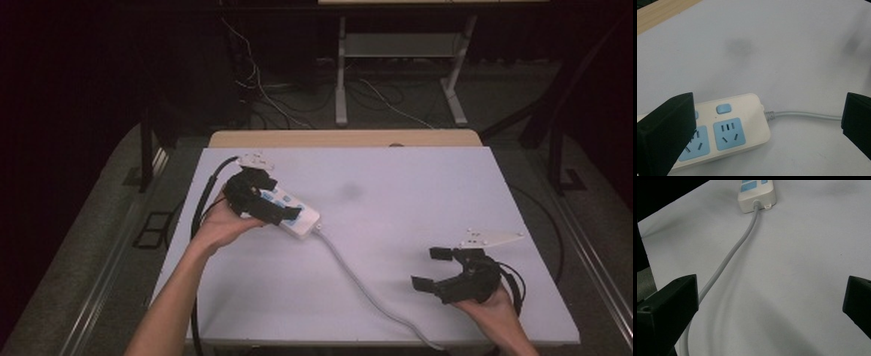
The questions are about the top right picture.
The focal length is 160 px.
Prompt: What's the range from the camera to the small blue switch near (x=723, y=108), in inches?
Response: Around 8.1 in

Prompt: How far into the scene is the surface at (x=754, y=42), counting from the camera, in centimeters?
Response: Around 31.6 cm

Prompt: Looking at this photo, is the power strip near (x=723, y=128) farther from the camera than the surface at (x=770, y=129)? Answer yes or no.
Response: No

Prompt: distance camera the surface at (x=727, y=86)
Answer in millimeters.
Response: Around 259 mm

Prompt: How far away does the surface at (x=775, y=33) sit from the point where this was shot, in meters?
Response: Around 0.337 m

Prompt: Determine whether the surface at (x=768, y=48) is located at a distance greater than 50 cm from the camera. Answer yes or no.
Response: No

